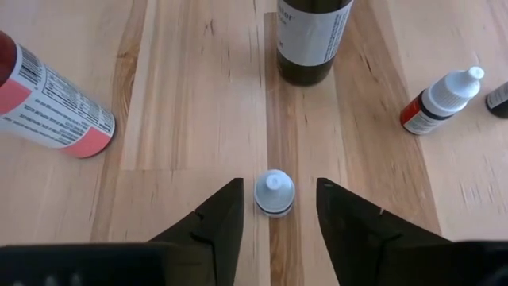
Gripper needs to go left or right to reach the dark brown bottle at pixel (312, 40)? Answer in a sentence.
To grasp the dark brown bottle at pixel (312, 40), the jaws have to slide right.
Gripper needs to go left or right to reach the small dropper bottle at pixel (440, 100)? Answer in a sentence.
To grasp the small dropper bottle at pixel (440, 100), the jaws have to slide right.
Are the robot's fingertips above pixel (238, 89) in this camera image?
No.
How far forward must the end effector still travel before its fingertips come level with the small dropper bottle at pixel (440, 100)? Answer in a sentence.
The approach depth from the fingertips to the small dropper bottle at pixel (440, 100) is about 22 millimetres.
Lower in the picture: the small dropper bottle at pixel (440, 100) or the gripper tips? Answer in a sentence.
The gripper tips are lower in the picture.
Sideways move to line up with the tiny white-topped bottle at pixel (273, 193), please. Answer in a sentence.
I need to move sideways to line up with the tiny white-topped bottle at pixel (273, 193), and the move is 5 millimetres to the left.
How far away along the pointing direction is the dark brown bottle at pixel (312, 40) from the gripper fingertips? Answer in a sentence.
The approach depth from the fingertips to the dark brown bottle at pixel (312, 40) is about 36 millimetres.
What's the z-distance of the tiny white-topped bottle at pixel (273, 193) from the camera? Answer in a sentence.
In camera coordinates, the tiny white-topped bottle at pixel (273, 193) has a depth of 97 millimetres.
